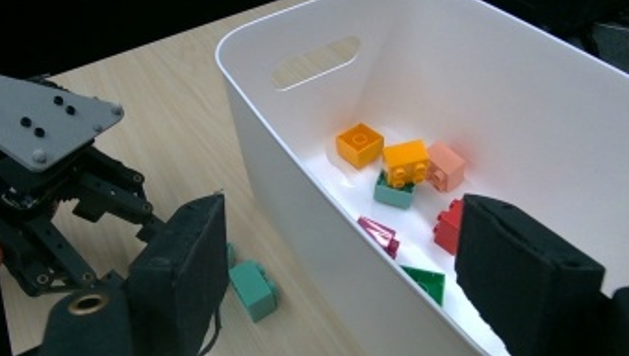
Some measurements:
> which of the orange brick @ <359, 145> and the wall @ <323, 223> does the camera see from farther away
Reply in plain English.
Looks like the orange brick.
> Which lies at a shorter distance from the camera: pixel <128, 203> or pixel <537, 305>? Reply in plain English.
Pixel <537, 305> is in front.
> Farther one, pixel <539, 169> or pixel <299, 201>? Reply in plain English.
Pixel <539, 169>.
> What's the camera depth reading for pixel <80, 245>? Reply in plain English.
I'd estimate 0.329 m.
> Determine whether pixel <555, 217> or pixel <188, 88> is closer to the camera. Reply in plain English.
pixel <555, 217>
> Please compute the straight-line distance between the orange brick @ <359, 145> and pixel <188, 88>. Reply in plain English.
roughly 0.222 m
